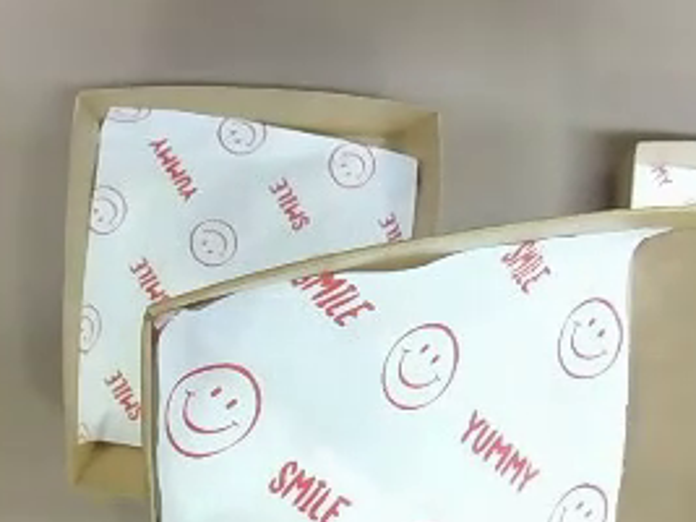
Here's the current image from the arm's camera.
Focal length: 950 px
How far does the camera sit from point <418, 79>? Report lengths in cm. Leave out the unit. 36.7
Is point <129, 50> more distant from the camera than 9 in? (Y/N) Y
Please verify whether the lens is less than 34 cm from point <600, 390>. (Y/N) Y
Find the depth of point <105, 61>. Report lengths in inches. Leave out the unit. 13.4
